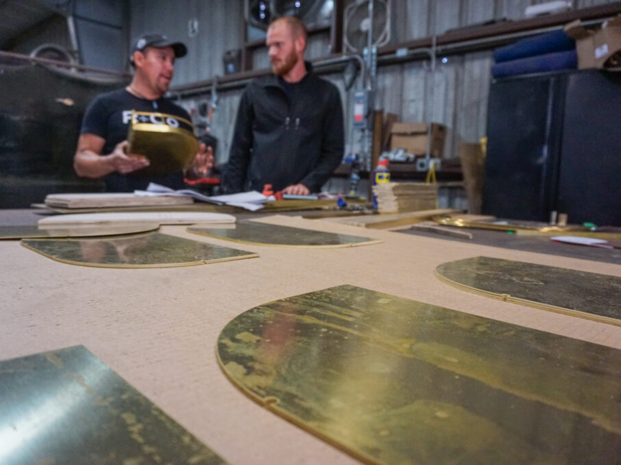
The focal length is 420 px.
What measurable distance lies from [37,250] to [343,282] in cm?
56

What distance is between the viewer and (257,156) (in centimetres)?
267

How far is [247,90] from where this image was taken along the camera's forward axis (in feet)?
8.75

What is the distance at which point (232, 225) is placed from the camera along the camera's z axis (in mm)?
1168

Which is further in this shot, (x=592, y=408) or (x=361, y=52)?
(x=361, y=52)

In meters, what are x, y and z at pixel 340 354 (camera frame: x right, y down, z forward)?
(0.02, 0.10, 0.34)

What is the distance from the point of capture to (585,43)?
2843mm

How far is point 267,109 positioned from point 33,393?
8.23ft

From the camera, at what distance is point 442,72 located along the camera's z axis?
413 cm

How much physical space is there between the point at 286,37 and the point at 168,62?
0.73 m

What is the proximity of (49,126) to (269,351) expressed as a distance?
3106 mm

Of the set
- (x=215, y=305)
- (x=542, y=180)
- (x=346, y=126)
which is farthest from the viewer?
(x=346, y=126)

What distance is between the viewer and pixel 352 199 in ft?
6.90

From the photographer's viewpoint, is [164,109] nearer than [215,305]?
No

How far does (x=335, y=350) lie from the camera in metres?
0.35

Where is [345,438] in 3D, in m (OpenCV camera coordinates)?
(0.02, 0.12, 0.24)

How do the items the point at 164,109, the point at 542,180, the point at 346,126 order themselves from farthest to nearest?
the point at 346,126 → the point at 542,180 → the point at 164,109

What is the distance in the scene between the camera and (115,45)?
723cm

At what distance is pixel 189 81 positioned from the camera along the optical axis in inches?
270

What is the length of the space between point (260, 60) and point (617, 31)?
4231 mm

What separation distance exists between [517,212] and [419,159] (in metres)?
1.00

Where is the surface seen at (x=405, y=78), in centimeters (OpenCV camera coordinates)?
(99, -161, 438)

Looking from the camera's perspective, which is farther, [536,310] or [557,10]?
[557,10]
